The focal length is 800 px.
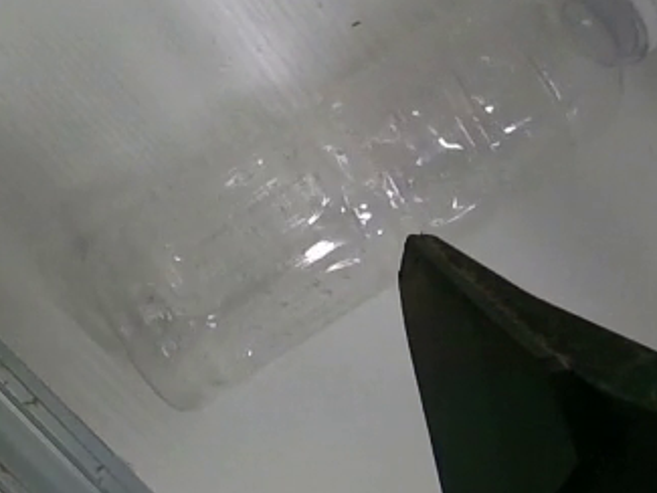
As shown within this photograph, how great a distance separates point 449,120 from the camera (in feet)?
0.971

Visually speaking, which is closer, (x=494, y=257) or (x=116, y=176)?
(x=116, y=176)

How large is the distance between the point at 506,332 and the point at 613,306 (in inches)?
9.83

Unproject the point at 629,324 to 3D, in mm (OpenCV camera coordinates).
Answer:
(118, 30, 340)

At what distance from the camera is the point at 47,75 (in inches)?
10.11

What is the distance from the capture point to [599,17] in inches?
10.26

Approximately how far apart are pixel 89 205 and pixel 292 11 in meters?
0.099

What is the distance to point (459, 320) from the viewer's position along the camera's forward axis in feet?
0.398

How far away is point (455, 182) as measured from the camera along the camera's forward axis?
304 millimetres

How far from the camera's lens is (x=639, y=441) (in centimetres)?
7.4

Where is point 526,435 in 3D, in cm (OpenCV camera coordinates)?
(2.2, 2.1, 9.9)

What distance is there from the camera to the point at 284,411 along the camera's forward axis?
1.035 feet

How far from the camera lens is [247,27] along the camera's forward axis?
0.881 feet

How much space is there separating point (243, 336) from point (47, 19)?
0.136 metres

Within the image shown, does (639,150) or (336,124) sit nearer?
(336,124)

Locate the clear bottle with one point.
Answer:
[362,205]

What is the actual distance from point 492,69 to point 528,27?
20 millimetres

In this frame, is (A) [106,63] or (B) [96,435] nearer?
(A) [106,63]
